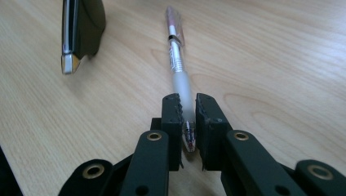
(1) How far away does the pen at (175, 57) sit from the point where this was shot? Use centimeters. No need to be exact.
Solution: 13 cm
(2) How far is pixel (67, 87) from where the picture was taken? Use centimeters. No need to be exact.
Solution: 14 cm
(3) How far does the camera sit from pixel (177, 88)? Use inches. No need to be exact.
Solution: 4 in
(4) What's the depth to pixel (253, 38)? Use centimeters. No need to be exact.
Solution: 15 cm
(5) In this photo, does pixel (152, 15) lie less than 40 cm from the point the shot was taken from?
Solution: yes
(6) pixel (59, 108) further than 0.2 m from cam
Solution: no
